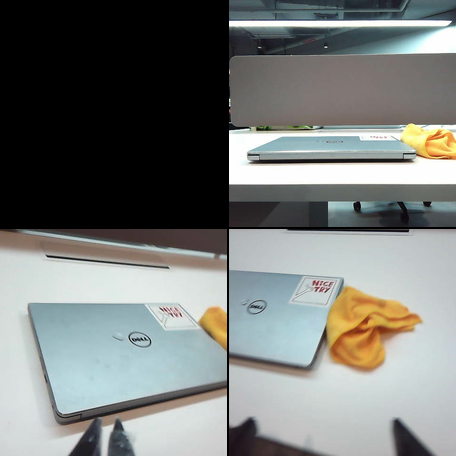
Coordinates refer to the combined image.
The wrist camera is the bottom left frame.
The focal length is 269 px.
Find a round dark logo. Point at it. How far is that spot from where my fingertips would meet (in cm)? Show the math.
Where the fingertips would meet: pixel (107, 429), depth ≈ 9.5 cm
Round dark logo: pixel (139, 339), depth ≈ 45.6 cm
Forward = object depth − fingertip depth = 45.6 − 9.5 = 36.1 cm
Right of the fingertips ≈ 1.9 cm
Down from the fingertips ≈ -0.7 cm
Straight-line distance = √(forward² + right² + down²) = √(36.1² + 1.9² + (-0.7)²) = 36.2 cm
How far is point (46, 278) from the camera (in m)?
0.573
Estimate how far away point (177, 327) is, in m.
0.525
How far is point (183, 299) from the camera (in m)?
0.686
